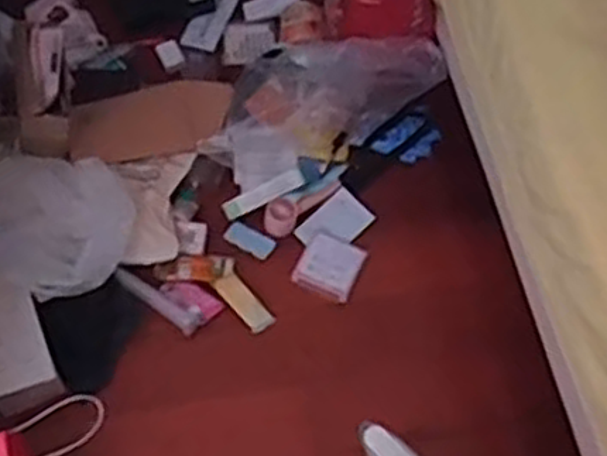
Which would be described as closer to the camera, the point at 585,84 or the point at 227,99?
the point at 585,84

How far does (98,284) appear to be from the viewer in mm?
1431

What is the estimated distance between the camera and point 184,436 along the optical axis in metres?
1.395

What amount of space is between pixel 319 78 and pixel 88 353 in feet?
2.039

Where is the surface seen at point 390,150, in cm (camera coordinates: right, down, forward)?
(15.9, -14.2, 168.2)

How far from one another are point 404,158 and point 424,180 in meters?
0.075

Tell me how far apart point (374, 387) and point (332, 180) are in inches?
14.83

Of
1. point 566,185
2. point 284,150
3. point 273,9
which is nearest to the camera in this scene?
point 566,185

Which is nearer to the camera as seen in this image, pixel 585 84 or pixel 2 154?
pixel 585 84

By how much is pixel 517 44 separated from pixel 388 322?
0.497 m

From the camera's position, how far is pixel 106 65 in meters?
1.714

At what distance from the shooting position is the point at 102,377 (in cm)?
140.5

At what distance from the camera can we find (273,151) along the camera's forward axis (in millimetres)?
1614

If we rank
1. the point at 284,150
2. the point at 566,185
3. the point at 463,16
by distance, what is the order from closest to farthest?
the point at 566,185 → the point at 463,16 → the point at 284,150

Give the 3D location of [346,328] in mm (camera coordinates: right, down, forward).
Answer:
(71, 166, 1511)

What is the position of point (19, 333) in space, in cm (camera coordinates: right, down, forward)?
(-42.5, 15.8, 136.9)

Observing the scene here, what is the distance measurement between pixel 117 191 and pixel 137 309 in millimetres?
194

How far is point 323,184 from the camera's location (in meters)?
1.612

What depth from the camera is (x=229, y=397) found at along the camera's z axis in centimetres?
143.7

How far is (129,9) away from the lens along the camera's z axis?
1.961 meters

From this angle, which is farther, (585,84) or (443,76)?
(443,76)

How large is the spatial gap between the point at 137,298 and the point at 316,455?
375mm

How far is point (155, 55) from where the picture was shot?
1.749 metres
